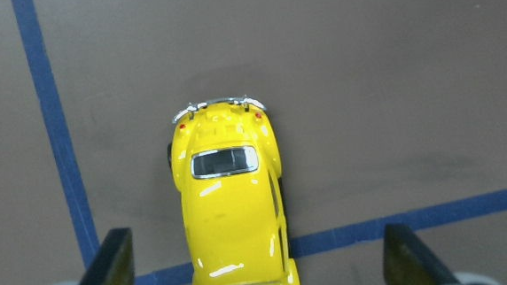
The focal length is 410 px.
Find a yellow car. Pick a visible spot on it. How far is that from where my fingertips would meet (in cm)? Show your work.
Where the fingertips would meet: pixel (256, 237), depth: about 16.0 cm
Yellow car: pixel (224, 159), depth: about 16.6 cm
Ahead = object depth - fingertip depth = 16.6 - 16.0 = 0.6 cm
Right of the fingertips: about -1.2 cm
Down from the fingertips: about -2.9 cm
Total distance = sqrt(ahead^2 + right^2 + down^2) = sqrt(0.6^2 + (-1.2)^2 + (-2.9)^2) = 3.2 cm
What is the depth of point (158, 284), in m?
0.199
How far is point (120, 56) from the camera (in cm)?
19.3
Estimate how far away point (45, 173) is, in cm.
19.7
